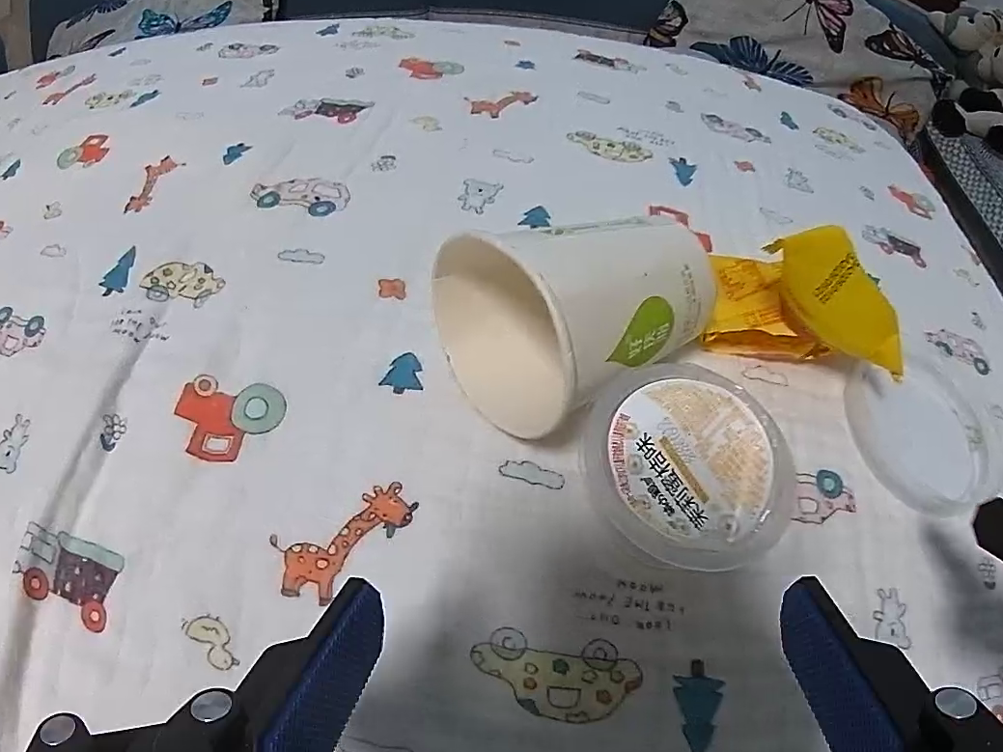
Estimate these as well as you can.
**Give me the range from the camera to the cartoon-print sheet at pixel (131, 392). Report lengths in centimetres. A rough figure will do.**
The cartoon-print sheet at pixel (131, 392) sits about 18 cm away.

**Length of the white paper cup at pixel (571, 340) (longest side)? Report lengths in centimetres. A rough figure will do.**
I make the white paper cup at pixel (571, 340) about 10 cm.

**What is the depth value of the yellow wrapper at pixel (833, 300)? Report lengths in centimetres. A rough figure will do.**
Somewhere near 21 cm.

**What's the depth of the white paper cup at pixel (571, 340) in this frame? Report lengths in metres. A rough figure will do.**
Around 0.16 m.

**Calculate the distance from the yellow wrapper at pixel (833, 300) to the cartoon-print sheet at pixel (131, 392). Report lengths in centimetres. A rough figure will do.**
28 cm or so.

